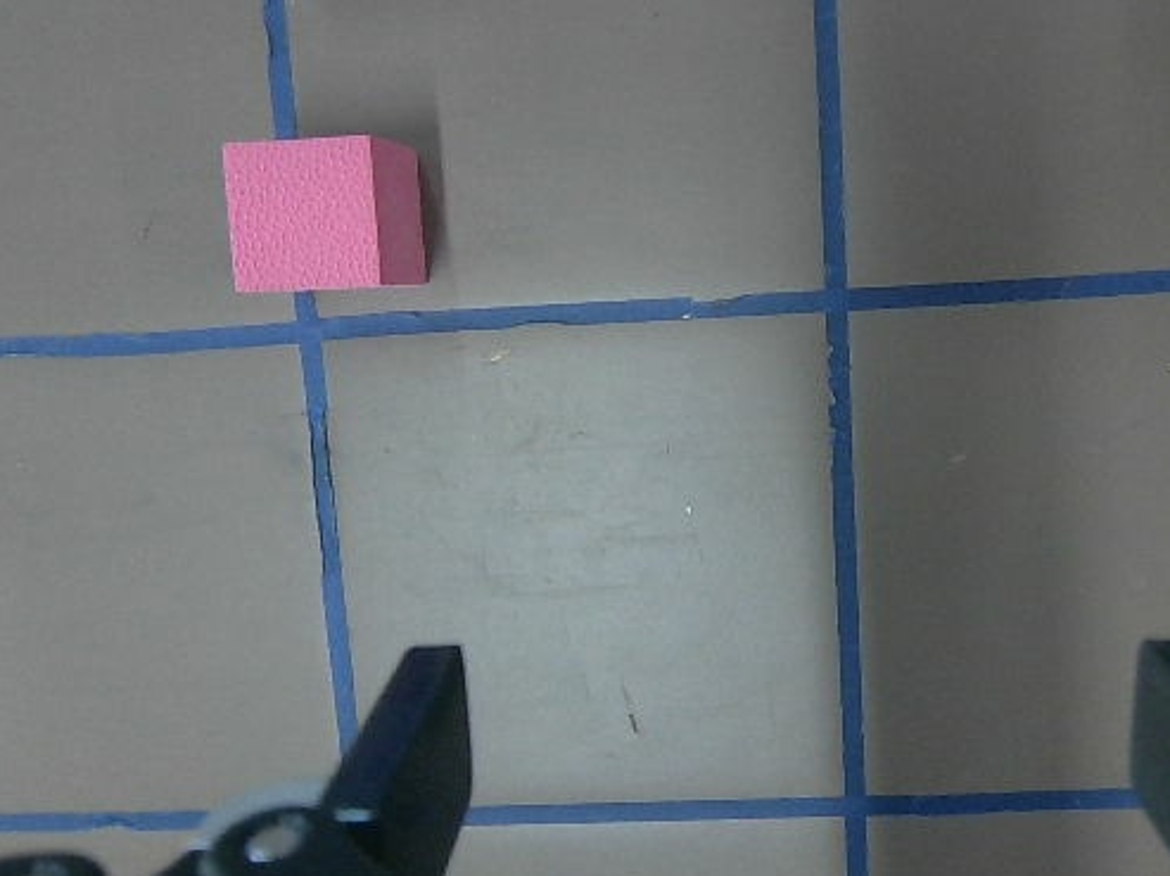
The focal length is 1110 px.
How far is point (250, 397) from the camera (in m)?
0.513
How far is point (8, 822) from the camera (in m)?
0.551
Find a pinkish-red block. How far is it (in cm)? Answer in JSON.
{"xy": [323, 212], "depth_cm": 44.2}
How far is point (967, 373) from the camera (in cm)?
49.1
